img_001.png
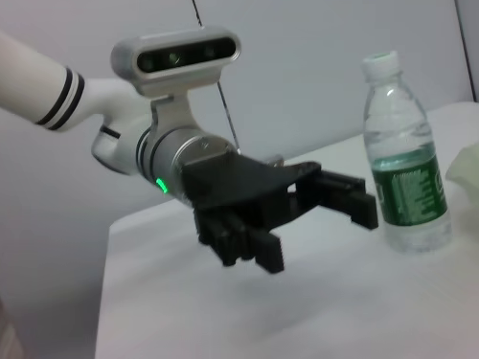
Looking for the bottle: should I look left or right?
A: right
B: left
A
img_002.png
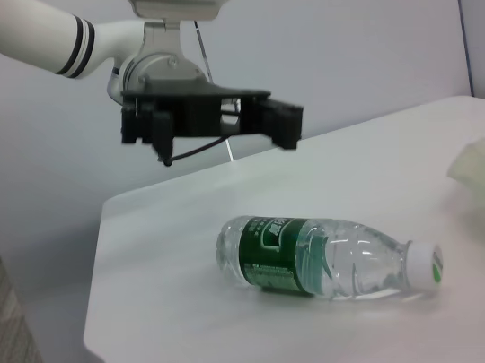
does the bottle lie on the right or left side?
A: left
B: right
B
